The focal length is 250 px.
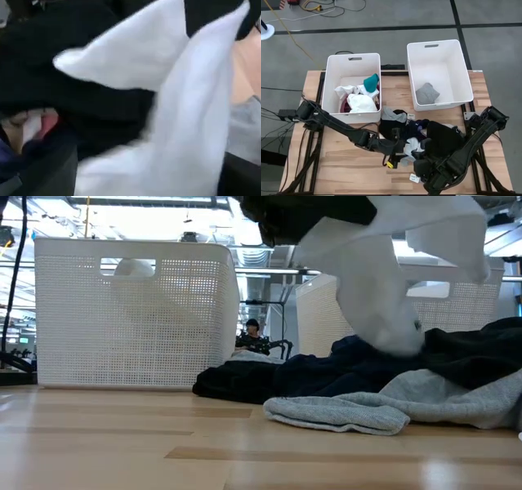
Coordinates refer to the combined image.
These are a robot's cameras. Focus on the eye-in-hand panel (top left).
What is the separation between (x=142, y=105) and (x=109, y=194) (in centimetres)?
14.7

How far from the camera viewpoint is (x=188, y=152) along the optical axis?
8.2 cm

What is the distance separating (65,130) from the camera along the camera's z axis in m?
0.232

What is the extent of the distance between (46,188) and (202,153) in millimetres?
50

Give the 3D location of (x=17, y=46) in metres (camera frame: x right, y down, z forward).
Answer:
(-0.122, -0.055, 0.266)

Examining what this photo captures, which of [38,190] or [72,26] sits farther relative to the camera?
[72,26]

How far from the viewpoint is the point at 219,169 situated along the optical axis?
8.5cm

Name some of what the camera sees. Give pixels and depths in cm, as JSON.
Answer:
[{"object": "white garment", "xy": [176, 119], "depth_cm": 8.1}]

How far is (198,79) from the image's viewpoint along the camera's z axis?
0.252ft

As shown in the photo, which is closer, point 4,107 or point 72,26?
point 4,107

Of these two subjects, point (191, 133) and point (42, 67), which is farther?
point (42, 67)

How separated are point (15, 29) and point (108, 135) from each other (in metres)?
0.167

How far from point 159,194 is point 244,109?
0.705 feet

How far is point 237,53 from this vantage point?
0.358 metres

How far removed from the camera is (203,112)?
3.12 inches

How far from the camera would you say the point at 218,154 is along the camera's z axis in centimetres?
8.4

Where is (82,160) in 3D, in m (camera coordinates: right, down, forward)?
(-0.043, 0.056, 0.217)

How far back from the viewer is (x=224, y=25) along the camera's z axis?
0.236ft
